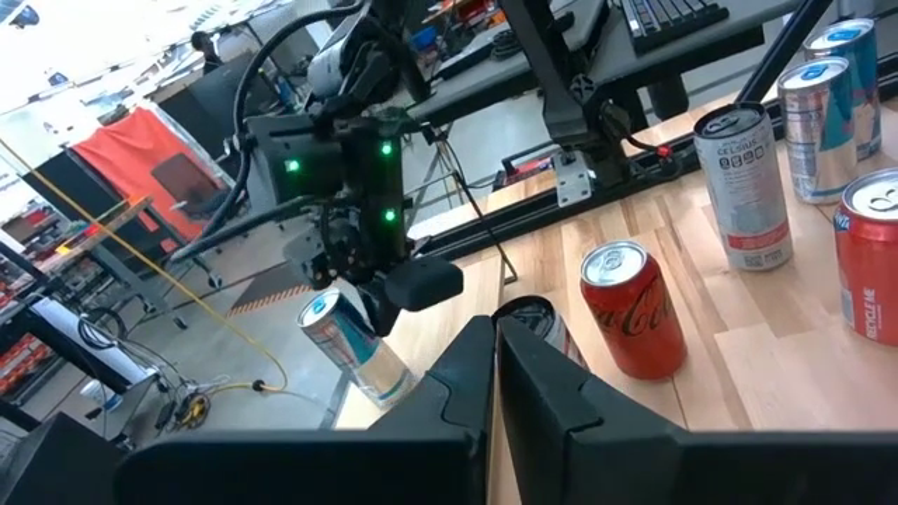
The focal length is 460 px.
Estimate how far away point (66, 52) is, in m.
4.435
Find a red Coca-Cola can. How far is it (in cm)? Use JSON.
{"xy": [622, 281], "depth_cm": 35.1}
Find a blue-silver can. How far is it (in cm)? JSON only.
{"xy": [334, 327], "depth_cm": 43.9}
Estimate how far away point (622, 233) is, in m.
0.590
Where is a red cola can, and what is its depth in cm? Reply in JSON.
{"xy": [865, 219], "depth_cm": 29.2}
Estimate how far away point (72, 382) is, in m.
3.658
